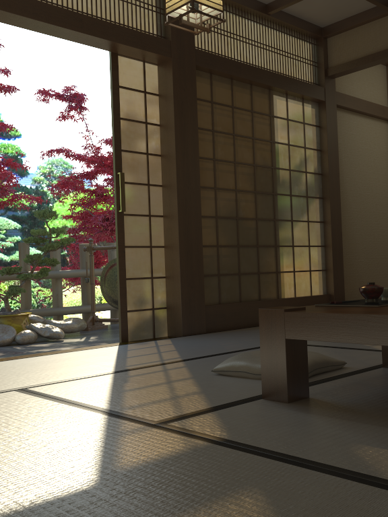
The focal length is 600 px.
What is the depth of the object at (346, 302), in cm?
256.1
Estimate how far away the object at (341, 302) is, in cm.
257.5
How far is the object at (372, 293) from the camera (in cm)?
246.8
